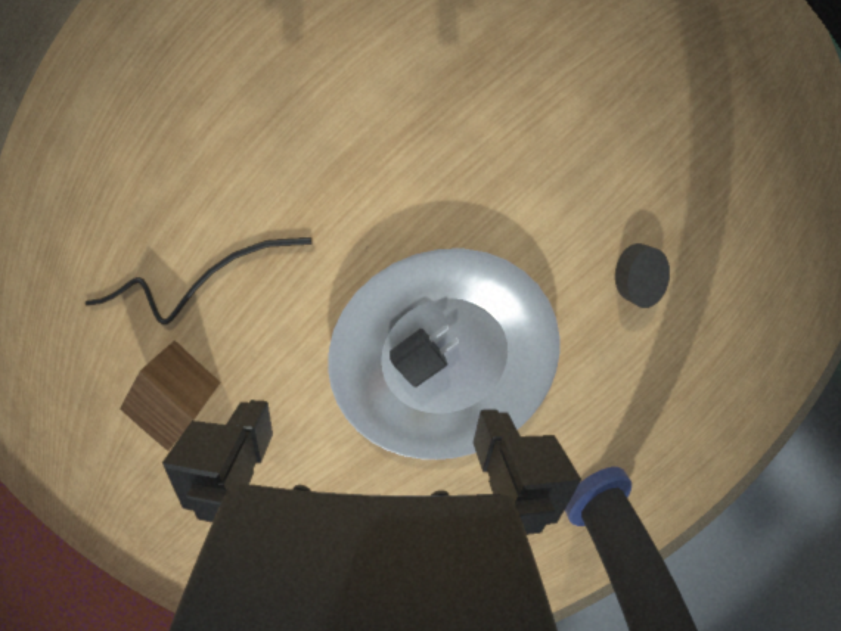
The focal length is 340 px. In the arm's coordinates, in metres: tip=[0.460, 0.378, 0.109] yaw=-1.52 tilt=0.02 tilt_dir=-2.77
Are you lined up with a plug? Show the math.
Plug: pixel (421, 356)
Where the gripper would land: (376, 319)
Gap right in the image ≈ 0.031 m
Gap up in the image ≈ -0.020 m
Image right, in the arm's axes = (cos(yaw), sin(yaw)) = (cos(-1.52), sin(-1.52)) = (0.051, -0.999)
Image up, in the arm's axes = (-sin(yaw), cos(yaw)) = (0.999, 0.051)
Move = gap right * image right + gap up * image up = 0.031 * (0.051, -0.999) + (-0.020) * (0.999, 0.051) = (-0.018, -0.032) m
New position = tip + move = (0.460, 0.378) + (-0.018, -0.032) = (0.442, 0.346) m
Length of the move = sqrt((-0.018)^2 + (-0.032)^2) = 0.037 m
Lined up (within 0.02 m)? 0.037 >= 0.02, so no
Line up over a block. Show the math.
Block: pixel (168, 394)
Where the gripper would land: (376, 319)
Gap right in the image ≈ -0.147 m
Gap up in the image ≈ -0.046 m
Image right, in the arm's axes = (cos(yaw), sin(yaw)) = (cos(-1.52), sin(-1.52)) = (0.051, -0.999)
Image up, in the arm's axes = (-sin(yaw), cos(yaw)) = (0.999, 0.051)
Move = gap right * image right + gap up * image up = -0.147 * (0.051, -0.999) + (-0.046) * (0.999, 0.051) = (-0.053, 0.145) m
New position = tip + move = (0.460, 0.378) + (-0.053, 0.145) = (0.407, 0.523) m
Length of the move = sqrt((-0.053)^2 + 0.145^2) = 0.154 m
Lined up before moving (within 0.02 m)? 0.154 >= 0.02, so no
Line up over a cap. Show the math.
Cap: pixel (642, 274)
Where the gripper would land: (376, 319)
Gap right in the image ≈ 0.202 m
Gap up in the image ≈ 0.054 m
Image right, in the arm's axes = (cos(yaw), sin(yaw)) = (cos(-1.52), sin(-1.52)) = (0.051, -0.999)
Image up, in the arm's axes = (-sin(yaw), cos(yaw)) = (0.999, 0.051)
Move = gap right * image right + gap up * image up = 0.202 * (0.051, -0.999) + 0.054 * (0.999, 0.051) = (0.064, -0.199) m
New position = tip + move = (0.460, 0.378) + (0.064, -0.199) = (0.524, 0.179) m
Length of the move = sqrt(0.064^2 + (-0.199)^2) = 0.209 m
Lined up before moving (within 0.02 m)? 0.209 >= 0.02, so no
